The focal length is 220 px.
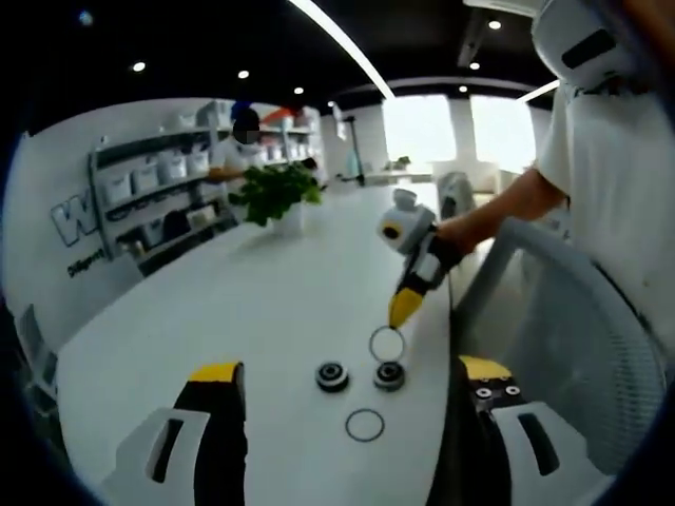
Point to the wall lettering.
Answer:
(74,216)

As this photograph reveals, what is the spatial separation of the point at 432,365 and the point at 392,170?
4.311 meters

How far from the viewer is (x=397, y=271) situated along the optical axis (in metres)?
0.515

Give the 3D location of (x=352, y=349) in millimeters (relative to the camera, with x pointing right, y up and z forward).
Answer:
(13, -137, 318)

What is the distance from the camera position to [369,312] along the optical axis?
15.46 inches

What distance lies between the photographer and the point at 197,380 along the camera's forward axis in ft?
0.248

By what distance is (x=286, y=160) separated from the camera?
3.488m

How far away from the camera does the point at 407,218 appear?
28.8 cm

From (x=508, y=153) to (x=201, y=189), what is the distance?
586.5 centimetres

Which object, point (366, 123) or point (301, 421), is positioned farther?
point (366, 123)

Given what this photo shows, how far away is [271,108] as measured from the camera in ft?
11.115

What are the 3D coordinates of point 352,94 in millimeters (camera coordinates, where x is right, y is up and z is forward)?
(209, 4008, 4412)

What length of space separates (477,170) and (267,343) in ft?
17.540

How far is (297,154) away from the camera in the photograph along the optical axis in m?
3.844

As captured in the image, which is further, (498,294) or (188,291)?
(188,291)

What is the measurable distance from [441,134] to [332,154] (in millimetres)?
2632

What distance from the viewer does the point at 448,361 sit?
26.3 centimetres

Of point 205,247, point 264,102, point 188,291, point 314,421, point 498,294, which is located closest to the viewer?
point 314,421
